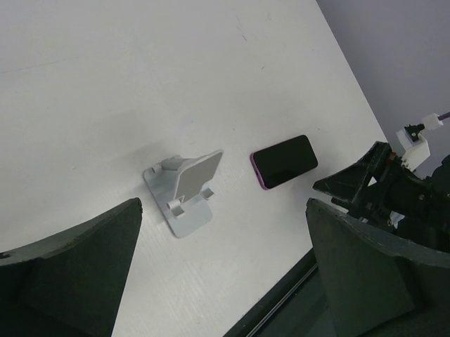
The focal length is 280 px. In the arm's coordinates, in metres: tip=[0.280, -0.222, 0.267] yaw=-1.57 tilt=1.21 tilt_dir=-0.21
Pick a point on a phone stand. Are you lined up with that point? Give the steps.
Phone stand: pixel (177, 180)
Spot straight below the gripper: (131, 230)
Offset right in the picture ≈ 0.024 m
Offset up in the picture ≈ 0.049 m
Picture right, in the arm's axes = (cos(yaw), sin(yaw)) = (cos(-1.57), sin(-1.57)) = (0.001, -1.000)
Picture up, in the arm's axes = (-sin(yaw), cos(yaw)) = (1.000, 0.001)
Move = offset right * picture right + offset up * picture up = 0.024 * (0.001, -1.000) + 0.049 * (1.000, 0.001) = (0.049, -0.024) m
New position = tip + move = (0.280, -0.222) + (0.049, -0.024) = (0.329, -0.246) m
Distance to move = sqrt(0.049^2 + (-0.024)^2) = 0.055 m
Lined up (within 0.02 m)? 0.055 >= 0.02, so no
